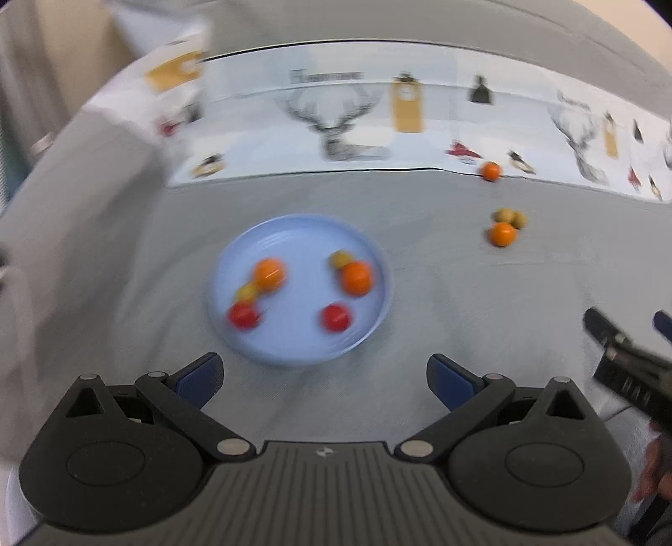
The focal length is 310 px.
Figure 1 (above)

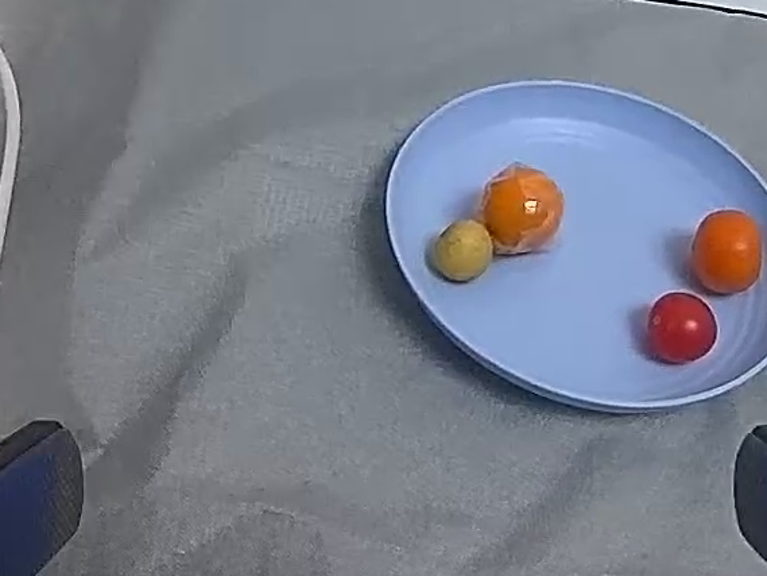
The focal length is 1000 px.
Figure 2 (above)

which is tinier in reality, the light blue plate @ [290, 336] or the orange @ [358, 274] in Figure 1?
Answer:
The orange
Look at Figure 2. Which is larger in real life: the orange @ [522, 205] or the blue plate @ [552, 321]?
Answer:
The blue plate
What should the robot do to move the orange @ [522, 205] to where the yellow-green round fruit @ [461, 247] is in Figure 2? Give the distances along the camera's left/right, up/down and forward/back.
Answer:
0.027m to the left, 0.018m down, 0.007m back
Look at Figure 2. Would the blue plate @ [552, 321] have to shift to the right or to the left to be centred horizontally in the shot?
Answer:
Left
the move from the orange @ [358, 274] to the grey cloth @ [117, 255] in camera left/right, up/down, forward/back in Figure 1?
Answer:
0.292m to the left, 0.024m up, 0.012m back
